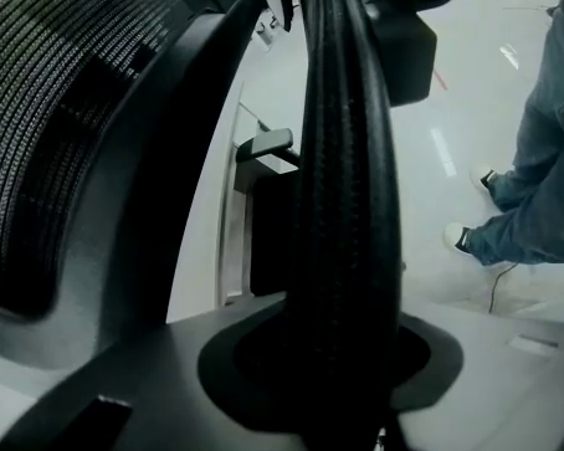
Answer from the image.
Operator: How much more distant from the viewpoint is point (235, 200) than point (213, 241)?
Robot: 52.2 centimeters
Operator: How far off is point (441, 264) from point (245, 95)?
Robot: 260.6 centimeters
Operator: So how far away from us is point (245, 95) in this picture?
Robot: 205.7 centimeters
Operator: Of point (435, 267) and point (218, 219), which has the smaller depth?
Robot: point (218, 219)
Operator: What's the camera's distance to point (463, 281)?
Robot: 65.2 centimeters
Operator: what depth is point (441, 264) at
Robot: 73.3 centimeters
